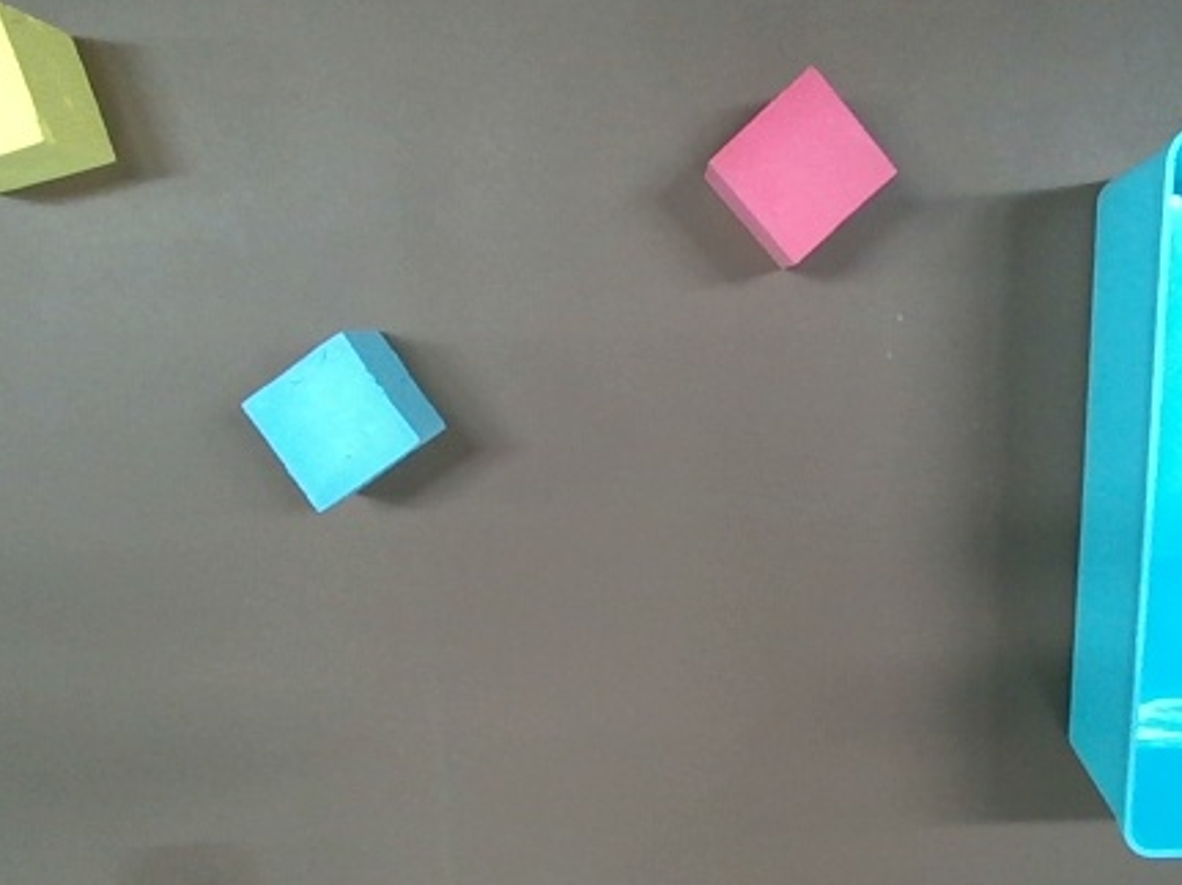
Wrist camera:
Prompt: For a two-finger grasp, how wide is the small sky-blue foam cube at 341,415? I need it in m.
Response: It's about 0.073 m across.

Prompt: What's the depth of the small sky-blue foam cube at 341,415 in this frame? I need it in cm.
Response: The small sky-blue foam cube at 341,415 sits about 48.5 cm away.

